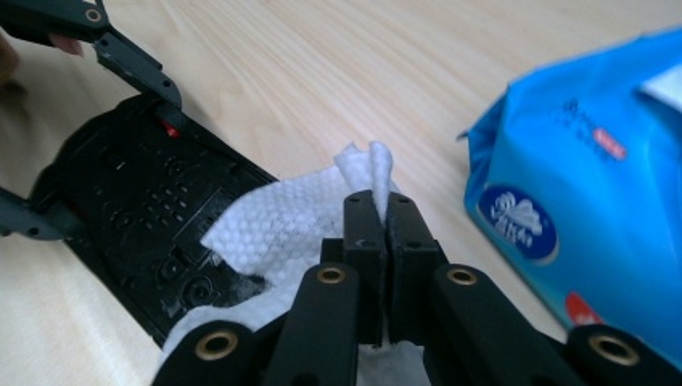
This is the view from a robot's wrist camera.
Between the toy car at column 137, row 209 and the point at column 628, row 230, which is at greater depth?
the toy car at column 137, row 209
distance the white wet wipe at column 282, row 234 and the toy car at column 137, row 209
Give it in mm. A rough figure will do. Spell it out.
sixty-eight millimetres
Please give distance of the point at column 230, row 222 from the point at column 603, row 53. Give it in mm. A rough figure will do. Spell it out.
one hundred forty-three millimetres
